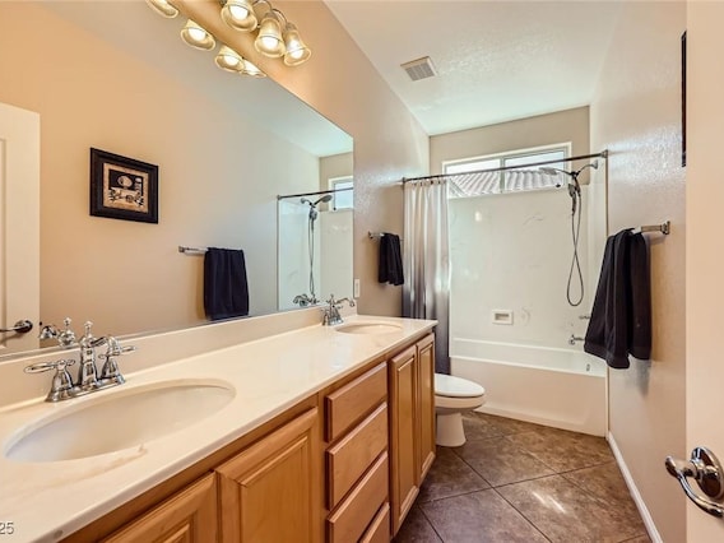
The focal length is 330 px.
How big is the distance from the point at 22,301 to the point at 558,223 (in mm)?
3667

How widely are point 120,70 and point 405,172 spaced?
7.97 feet

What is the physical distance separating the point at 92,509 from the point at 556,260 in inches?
141

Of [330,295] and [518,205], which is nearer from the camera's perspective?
[330,295]

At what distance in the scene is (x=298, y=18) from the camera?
170 centimetres

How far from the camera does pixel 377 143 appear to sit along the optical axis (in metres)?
2.51

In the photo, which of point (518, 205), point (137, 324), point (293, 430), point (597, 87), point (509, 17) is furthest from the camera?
point (518, 205)

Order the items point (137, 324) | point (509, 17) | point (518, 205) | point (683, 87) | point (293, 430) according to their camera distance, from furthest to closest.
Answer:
point (518, 205), point (509, 17), point (683, 87), point (137, 324), point (293, 430)

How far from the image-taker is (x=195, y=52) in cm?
118

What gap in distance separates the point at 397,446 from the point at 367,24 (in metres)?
2.37

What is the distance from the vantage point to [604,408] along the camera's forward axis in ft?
8.09

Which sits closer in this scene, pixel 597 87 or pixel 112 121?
pixel 112 121

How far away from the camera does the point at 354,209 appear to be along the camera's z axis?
7.16ft

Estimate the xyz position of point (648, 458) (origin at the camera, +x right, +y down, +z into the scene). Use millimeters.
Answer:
(1319, 863, 1580)

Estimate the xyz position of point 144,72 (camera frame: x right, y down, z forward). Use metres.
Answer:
(-0.68, -0.62, 1.00)

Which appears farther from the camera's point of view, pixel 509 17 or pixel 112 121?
pixel 509 17

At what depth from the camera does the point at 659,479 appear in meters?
1.45

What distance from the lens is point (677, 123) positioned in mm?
1256

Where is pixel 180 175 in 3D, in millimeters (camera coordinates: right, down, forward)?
(-631, -334, 1117)

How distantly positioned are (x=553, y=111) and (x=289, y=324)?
324 centimetres

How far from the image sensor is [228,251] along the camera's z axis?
131cm

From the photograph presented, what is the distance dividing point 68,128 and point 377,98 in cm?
212

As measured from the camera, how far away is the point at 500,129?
11.3ft
